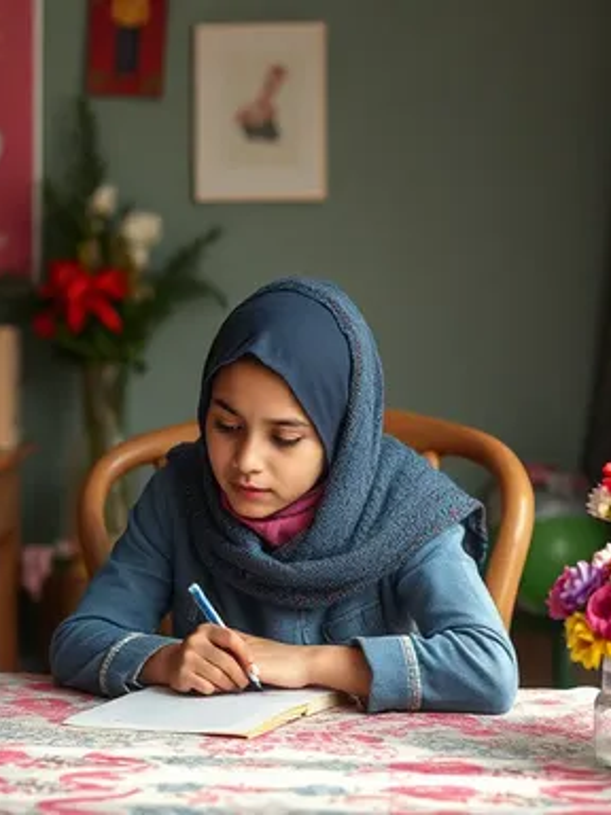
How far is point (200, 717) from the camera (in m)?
1.661
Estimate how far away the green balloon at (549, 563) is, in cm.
372.5
